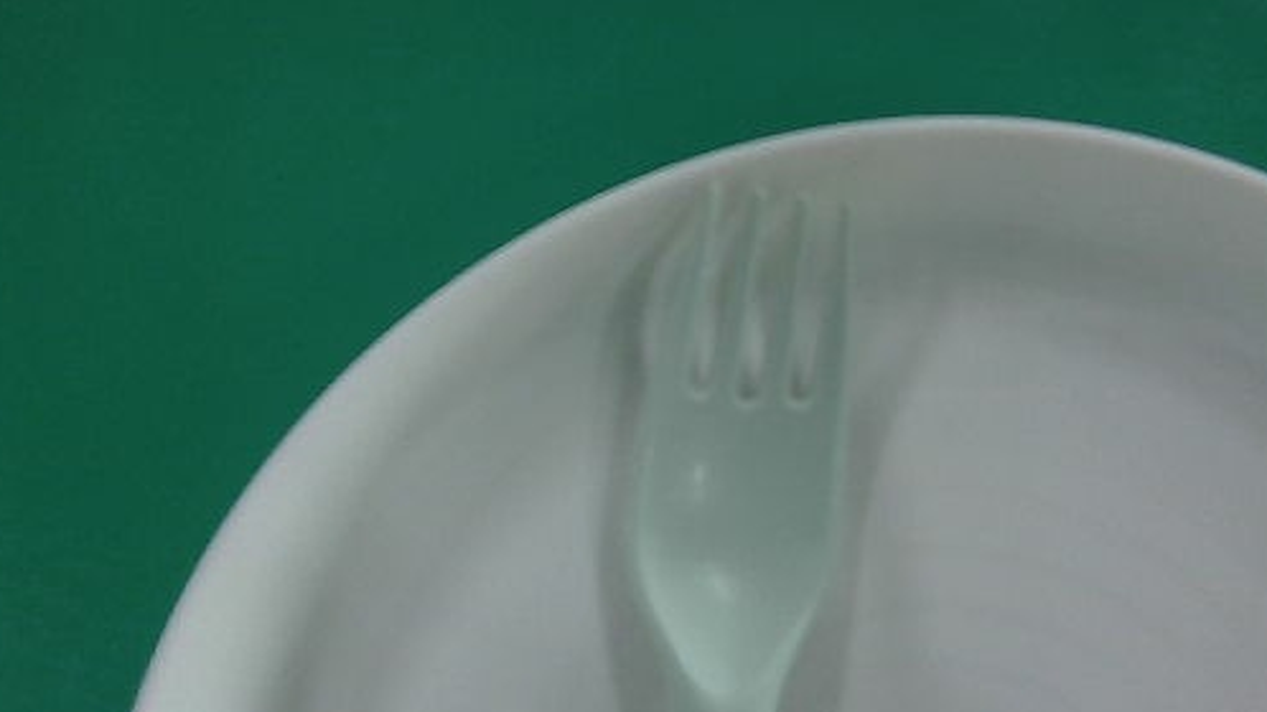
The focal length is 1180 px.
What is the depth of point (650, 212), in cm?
13.8
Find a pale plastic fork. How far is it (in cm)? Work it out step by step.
Position in the image: (739, 486)
Opposite edges: (639, 590), (820, 596)
Size in pixels = √((820 − 639)² + (596 − 590)²) = 181 px
Real size ≈ 2.2 cm
Depth = focal length × real size / size in pixels = 1180 × 2.2 / 181 = 14.3 cm
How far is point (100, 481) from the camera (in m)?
0.146
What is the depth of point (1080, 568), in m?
0.144
